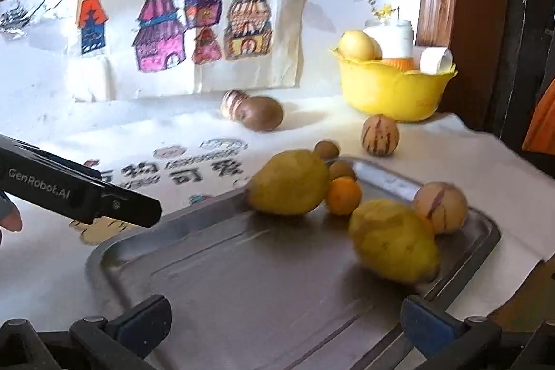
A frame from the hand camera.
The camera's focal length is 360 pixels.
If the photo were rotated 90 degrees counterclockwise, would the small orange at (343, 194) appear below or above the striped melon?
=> below
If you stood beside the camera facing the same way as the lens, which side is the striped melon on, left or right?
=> right
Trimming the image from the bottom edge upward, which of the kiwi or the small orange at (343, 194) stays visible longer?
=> the kiwi
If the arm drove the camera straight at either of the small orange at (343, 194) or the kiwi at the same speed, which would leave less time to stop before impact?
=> the small orange
